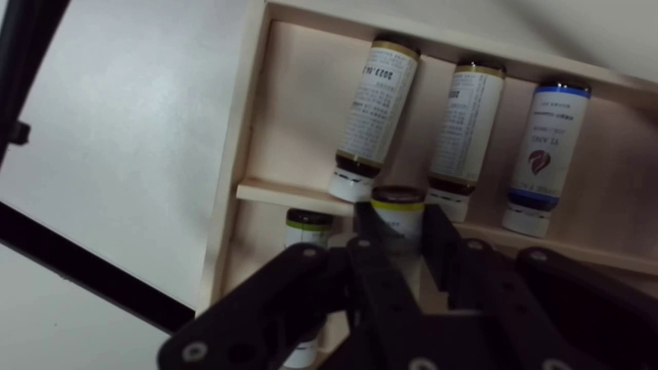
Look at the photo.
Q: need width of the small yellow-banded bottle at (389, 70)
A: Approx. 0.9 in
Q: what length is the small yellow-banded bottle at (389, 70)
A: Approx. 3.1 in
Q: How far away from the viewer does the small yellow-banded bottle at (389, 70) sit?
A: Approx. 6.7 in
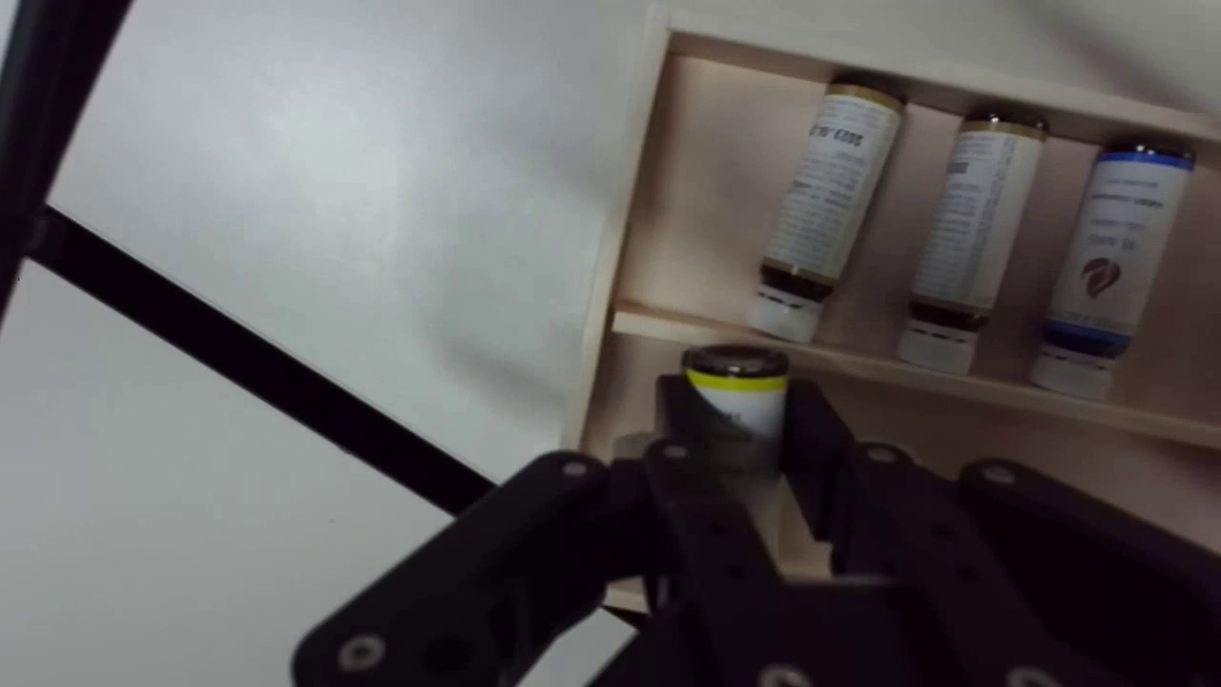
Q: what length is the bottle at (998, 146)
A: Approx. 3.1 in
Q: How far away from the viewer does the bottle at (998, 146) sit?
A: Approx. 8.0 in
